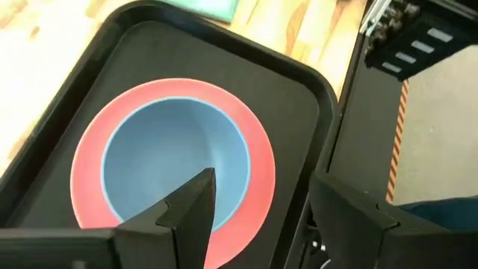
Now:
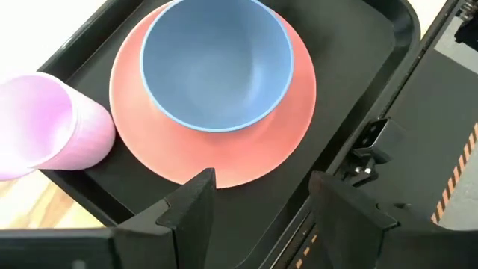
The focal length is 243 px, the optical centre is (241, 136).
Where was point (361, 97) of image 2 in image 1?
[303, 168]
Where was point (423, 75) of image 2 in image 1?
[348, 133]
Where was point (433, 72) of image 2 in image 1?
[355, 127]
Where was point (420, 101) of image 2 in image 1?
[352, 157]
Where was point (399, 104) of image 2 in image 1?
[336, 167]
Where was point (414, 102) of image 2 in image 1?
[347, 160]
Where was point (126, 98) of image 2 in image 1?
hidden
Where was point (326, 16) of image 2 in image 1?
[254, 99]
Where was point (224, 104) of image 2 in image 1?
hidden
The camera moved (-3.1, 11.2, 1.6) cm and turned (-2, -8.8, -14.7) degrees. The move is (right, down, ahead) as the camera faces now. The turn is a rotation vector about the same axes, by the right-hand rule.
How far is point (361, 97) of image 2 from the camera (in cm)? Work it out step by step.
Same point in image 1: (303, 168)
Lens distortion: small
Corrected for the turn = (303, 168) rotated by (2, 8.8, 14.7) degrees = (334, 181)
Shift in y = 181 - 97 = 84 px
Pixels from centre = 181 - 136 = 45 px
Depth = (focal length * move down - pixels from centre * move ahead) / shift = (243 * 11.2 - 45 * 1.6) / 84 = (2721.6 - 72) / 84 = 2649.6 / 84 = 31.5 cm
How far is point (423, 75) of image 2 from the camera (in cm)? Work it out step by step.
Same point in image 1: (348, 133)
Lens distortion: small
Corrected for the turn = (348, 133) rotated by (2, 8.8, 14.7) degrees = (394, 159)
Shift in y = 159 - 75 = 84 px
Pixels from centre = 159 - 136 = 23 px
Depth = (focal length * move down - pixels from centre * move ahead) / shift = (243 * 11.2 - 23 * 1.6) / 84 = (2721.6 - 36.8) / 84 = 2684.8 / 84 = 32.0 cm
